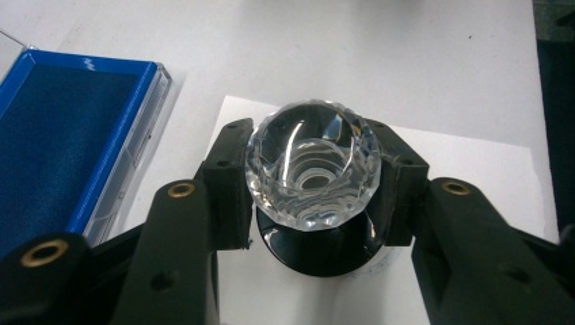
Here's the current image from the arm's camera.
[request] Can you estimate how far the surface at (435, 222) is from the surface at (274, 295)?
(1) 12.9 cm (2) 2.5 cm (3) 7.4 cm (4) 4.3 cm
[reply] (3) 7.4 cm
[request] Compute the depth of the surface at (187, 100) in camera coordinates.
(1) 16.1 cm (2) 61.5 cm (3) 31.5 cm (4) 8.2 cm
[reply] (1) 16.1 cm
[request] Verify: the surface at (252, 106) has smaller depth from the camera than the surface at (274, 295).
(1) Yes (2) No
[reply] (2) No
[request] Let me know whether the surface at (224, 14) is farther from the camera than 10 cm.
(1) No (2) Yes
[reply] (2) Yes
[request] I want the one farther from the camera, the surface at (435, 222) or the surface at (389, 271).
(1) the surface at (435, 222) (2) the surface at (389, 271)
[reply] (2) the surface at (389, 271)
